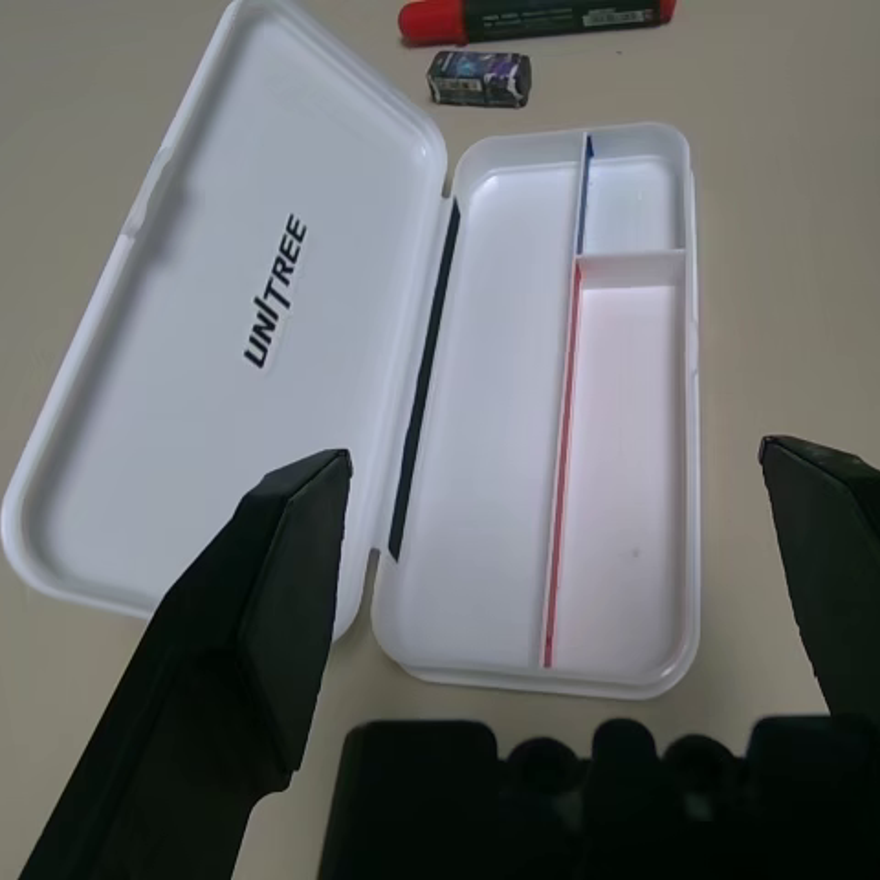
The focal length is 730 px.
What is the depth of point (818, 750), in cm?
6.7
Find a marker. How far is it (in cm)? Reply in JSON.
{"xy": [448, 28], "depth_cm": 34.0}
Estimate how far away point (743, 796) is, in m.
0.064
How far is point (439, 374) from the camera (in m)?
0.262
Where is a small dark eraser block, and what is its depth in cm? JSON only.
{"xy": [464, 77], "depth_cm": 30.0}
